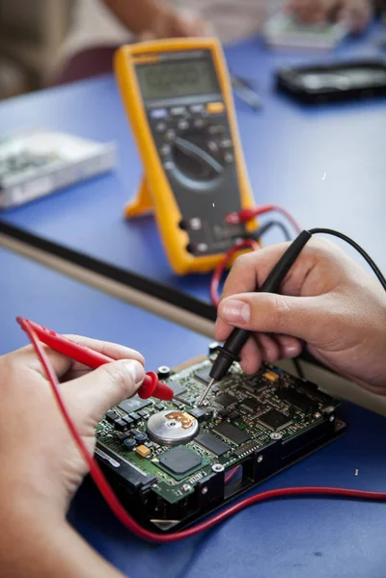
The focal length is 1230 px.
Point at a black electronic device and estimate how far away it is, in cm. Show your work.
Location: (209, 440)
Edges: (107, 475), (335, 400)
Size in pixels = √((335 − 107)² + (475 − 400)²) = 240 px
Real size ≈ 12.7 cm
Distance = focal length × real size ÷ size in pixels = 1230 × 12.7 ÷ 240 = 65.1 cm
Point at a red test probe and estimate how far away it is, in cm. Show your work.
Location: (96, 359)
Edges: (17, 321), (172, 398)
Size in pixels = √((172 − 17)² + (398 − 321)²) = 173 px
Real size ≈ 9.0 cm
Distance = focal length × real size ÷ size in pixels = 1230 × 9.0 ÷ 173 = 64.0 cm
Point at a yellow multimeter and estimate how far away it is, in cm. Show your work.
Location: (186, 146)
Edges: (167, 40), (207, 270)
Size in pixels = √((207 − 167)² + (270 − 40)²) = 233 px
Real size ≈ 16.8 cm
Distance = focal length × real size ÷ size in pixels = 1230 × 16.8 ÷ 233 = 88.7 cm
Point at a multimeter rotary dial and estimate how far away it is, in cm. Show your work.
Location: (198, 155)
Edges: (175, 139), (221, 173)
Size in pixels = √((221 − 175)² + (173 − 139)²) = 57 px
Real size ≈ 4.2 cm
Distance = focal length × real size ÷ size in pixels = 1230 × 4.2 ÷ 57 = 90.6 cm
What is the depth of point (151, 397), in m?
0.67
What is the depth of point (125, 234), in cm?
90.5
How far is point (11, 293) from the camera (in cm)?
82.4
